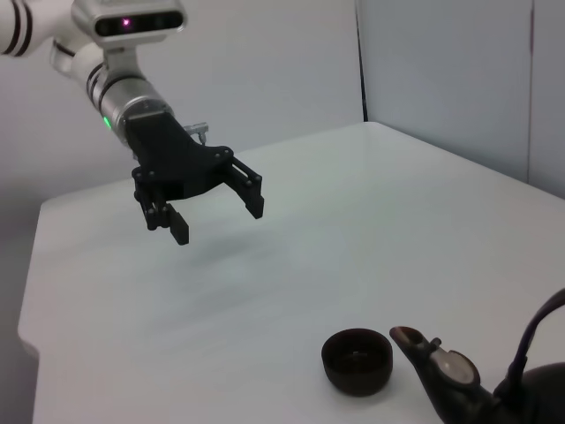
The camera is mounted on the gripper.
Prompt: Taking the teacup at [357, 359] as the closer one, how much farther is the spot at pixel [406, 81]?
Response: 17.8 inches

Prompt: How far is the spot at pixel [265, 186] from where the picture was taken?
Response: 30.5 inches

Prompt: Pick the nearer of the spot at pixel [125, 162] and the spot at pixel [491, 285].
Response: The spot at pixel [491, 285]

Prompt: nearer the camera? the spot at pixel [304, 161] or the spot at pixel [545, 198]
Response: The spot at pixel [545, 198]

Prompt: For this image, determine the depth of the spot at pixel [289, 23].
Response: 34.6 inches

